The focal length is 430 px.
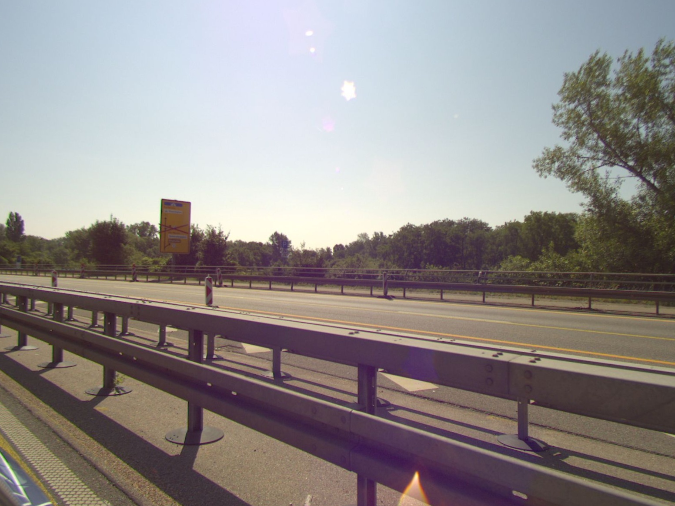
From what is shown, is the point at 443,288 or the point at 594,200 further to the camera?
the point at 594,200

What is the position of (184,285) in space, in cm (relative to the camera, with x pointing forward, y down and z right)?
(2997, 219, -1043)

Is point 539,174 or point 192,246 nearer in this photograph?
point 539,174

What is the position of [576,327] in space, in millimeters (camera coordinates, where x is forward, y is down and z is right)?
(11589, 1971, 6508)

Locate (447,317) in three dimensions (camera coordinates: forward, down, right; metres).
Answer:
(13.59, 1.99, 3.47)

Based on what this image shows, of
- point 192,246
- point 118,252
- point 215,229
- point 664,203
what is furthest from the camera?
point 118,252

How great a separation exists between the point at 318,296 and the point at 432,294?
5.71 m

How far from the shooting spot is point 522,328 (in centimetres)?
1141

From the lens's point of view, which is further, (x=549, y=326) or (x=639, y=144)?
(x=639, y=144)

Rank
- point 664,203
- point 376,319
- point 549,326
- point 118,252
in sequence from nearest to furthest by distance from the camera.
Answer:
point 549,326 < point 376,319 < point 664,203 < point 118,252

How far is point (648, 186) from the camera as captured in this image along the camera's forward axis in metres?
19.9

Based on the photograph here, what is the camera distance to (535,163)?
77.6 ft

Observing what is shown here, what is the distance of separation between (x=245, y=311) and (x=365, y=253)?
1741 cm

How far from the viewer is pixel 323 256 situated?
3348 cm

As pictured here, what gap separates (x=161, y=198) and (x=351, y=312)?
109 feet

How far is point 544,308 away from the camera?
51.5ft

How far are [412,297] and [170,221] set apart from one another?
30489 mm

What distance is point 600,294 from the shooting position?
14.7m

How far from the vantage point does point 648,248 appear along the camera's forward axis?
18632 millimetres

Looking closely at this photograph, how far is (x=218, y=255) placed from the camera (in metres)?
41.0

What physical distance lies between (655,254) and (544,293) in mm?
6328

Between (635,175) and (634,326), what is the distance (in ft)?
38.4

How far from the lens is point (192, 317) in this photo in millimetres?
14203
